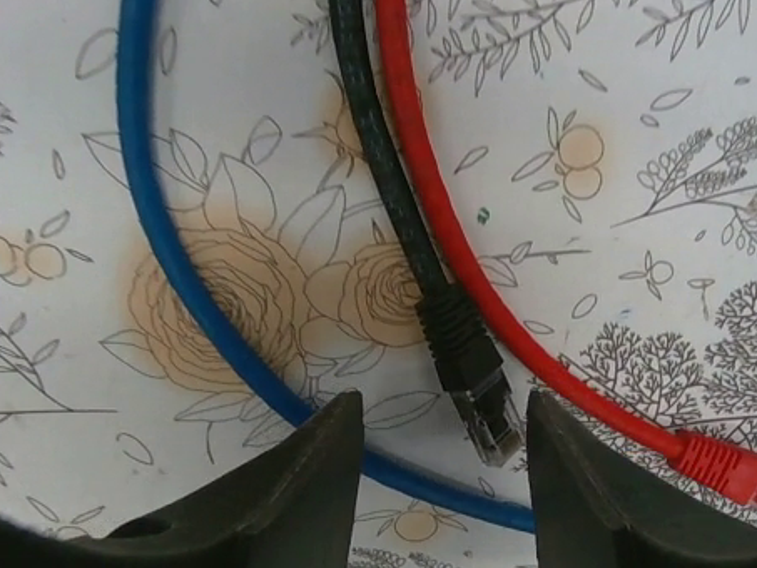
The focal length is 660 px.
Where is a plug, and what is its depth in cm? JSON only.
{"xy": [467, 358], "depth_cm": 15.1}
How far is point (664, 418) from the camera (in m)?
0.174
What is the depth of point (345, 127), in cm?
13.8
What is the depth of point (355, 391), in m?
0.149
